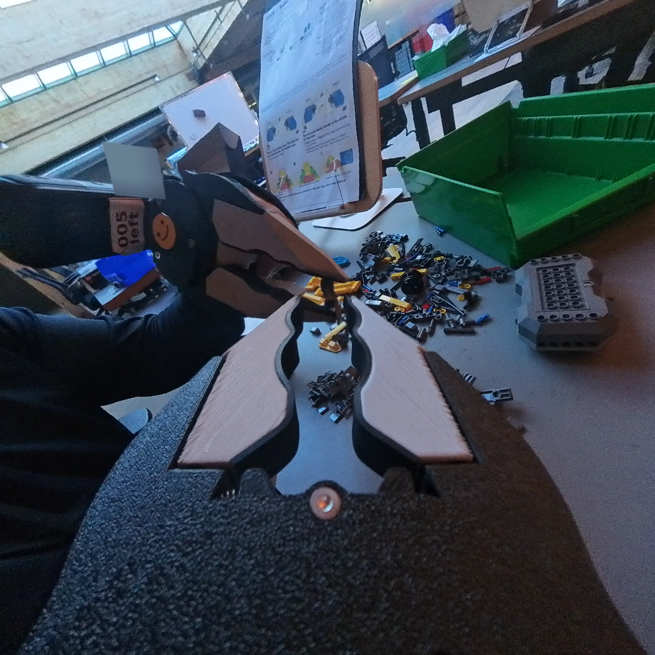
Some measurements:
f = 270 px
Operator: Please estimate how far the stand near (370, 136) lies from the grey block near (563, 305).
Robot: roughly 42.6 centimeters
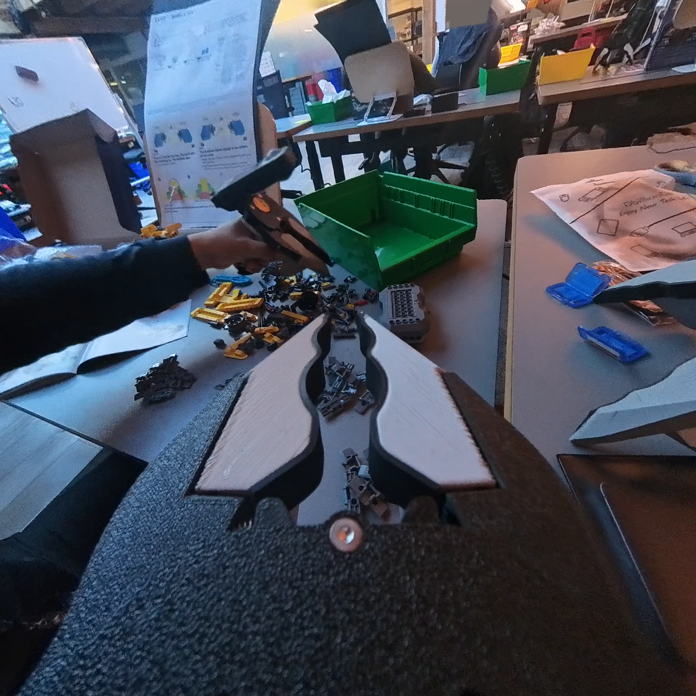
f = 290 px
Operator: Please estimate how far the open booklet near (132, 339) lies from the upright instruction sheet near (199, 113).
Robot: roughly 47.1 centimeters
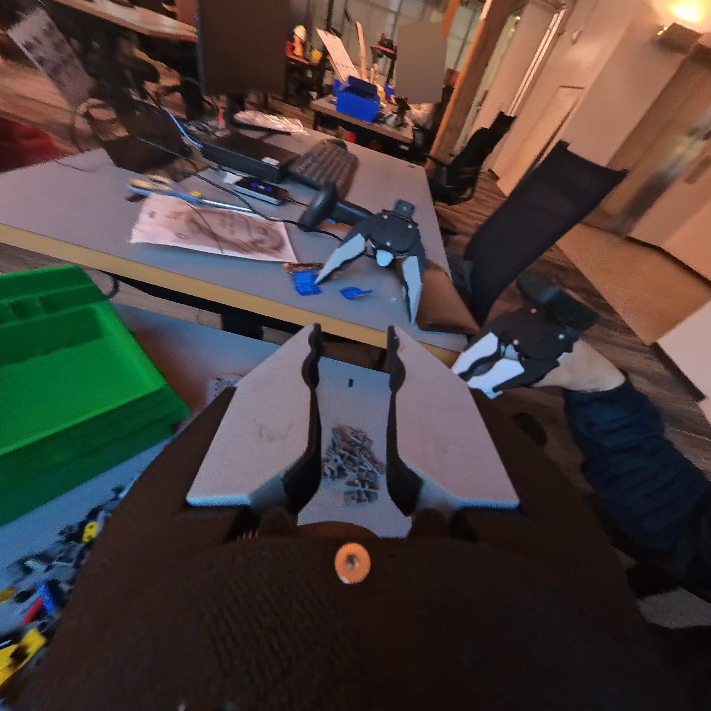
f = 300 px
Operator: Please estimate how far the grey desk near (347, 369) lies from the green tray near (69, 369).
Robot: roughly 34.7 centimeters
